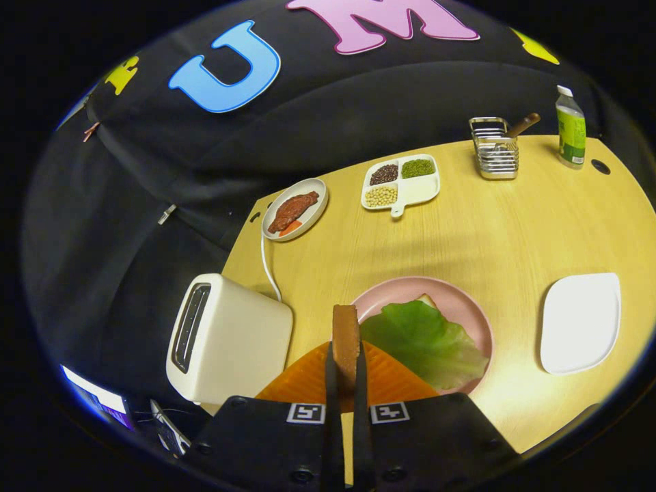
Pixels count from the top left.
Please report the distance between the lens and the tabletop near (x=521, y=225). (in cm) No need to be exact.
23 cm
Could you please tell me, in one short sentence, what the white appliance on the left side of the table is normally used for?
It is normally used for toasting slices of bread.
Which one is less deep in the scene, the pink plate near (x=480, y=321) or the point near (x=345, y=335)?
the point near (x=345, y=335)
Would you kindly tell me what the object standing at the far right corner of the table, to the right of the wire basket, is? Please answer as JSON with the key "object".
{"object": "bottle"}
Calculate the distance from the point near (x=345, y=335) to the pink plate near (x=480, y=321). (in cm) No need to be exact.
17 cm
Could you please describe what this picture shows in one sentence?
A robot gripper reaches over a light wooden table set with dishes of food, a toaster, a wire basket and a bottle, with a dark cloth and colourful letters behind it.
